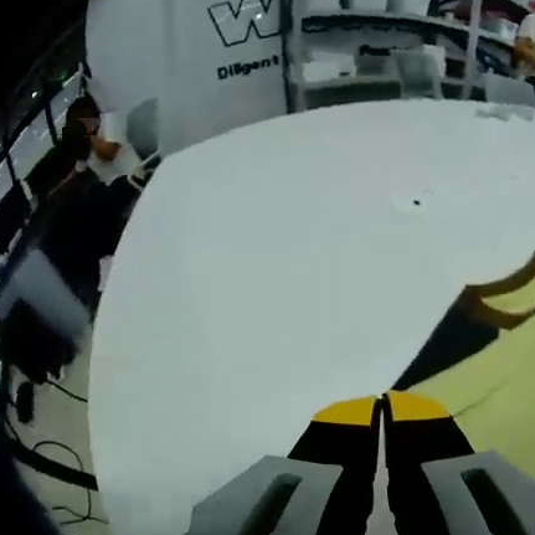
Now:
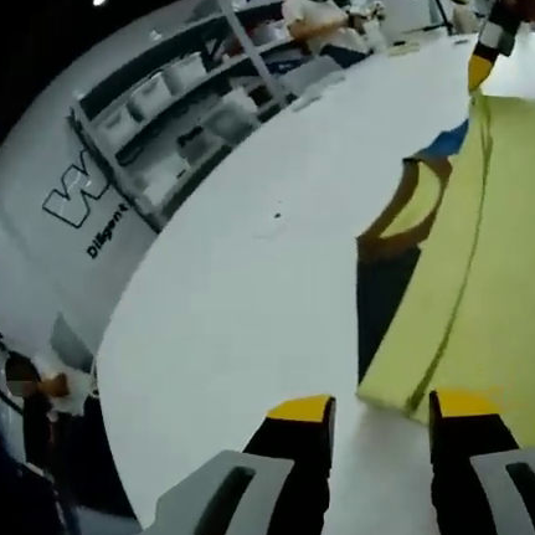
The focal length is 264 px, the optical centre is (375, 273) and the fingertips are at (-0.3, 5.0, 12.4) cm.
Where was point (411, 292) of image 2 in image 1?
[470, 361]
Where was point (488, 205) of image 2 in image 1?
out of view
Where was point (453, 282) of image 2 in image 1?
[503, 373]
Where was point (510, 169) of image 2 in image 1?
out of view
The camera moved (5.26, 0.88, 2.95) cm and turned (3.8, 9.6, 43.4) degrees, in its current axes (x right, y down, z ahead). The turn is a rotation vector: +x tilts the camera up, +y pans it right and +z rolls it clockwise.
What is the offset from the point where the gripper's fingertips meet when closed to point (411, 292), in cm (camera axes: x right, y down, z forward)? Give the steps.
In image 1: (470, 361)
Lens distortion: too large to triangulate
Depth by eye: about 16.8 cm
Right of the camera = (x - centre x) * depth / focal length = (411 - 375) * 16.8 / 264 = 2.3 cm
Down from the camera = (y - centre y) * depth / focal length = (292 - 273) * 16.8 / 264 = 1.2 cm
From the fingertips = (right, down, depth) - fingertips = (2.3, 1.2, 16.8) - (-0.3, 5.0, 12.4) = (2.6, -3.8, 4.4) cm
Is that point where the fingertips would close? no
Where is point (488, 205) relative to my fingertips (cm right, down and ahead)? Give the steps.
In image 1: out of view, so can't triangulate
Depth by eye: about 19.3 cm
Right of the camera: about 9.0 cm
Down from the camera: about -5.5 cm
From the fingertips = (right, down, depth) - fingertips = (9.0, -5.5, 19.3) - (-0.3, 5.0, 12.4) = (9.3, -10.5, 6.9) cm
Is that point where the fingertips would close? no
